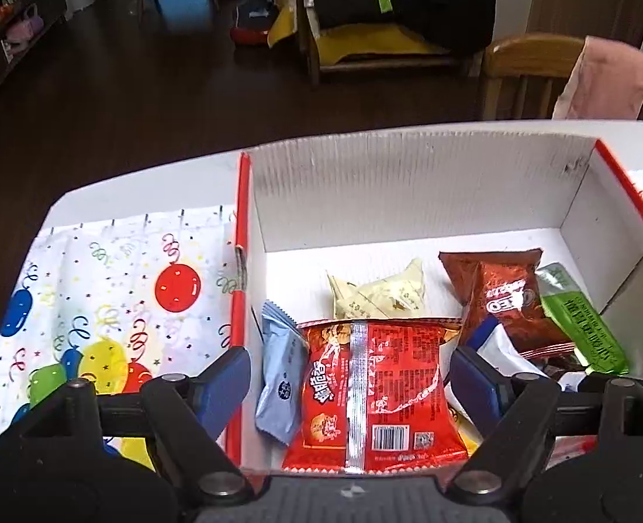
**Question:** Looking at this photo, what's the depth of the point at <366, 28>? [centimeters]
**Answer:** That's 165.9 cm.

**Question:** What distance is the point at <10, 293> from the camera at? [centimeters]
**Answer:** Maybe 124.5 cm.

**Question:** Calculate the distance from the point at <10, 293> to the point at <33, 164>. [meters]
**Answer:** Straight line: 0.770 m.

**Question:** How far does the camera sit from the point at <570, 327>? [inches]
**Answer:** Close to 11.2 in.

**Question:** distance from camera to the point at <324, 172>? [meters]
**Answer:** Roughly 0.310 m.

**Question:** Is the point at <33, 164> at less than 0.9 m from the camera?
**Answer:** No.

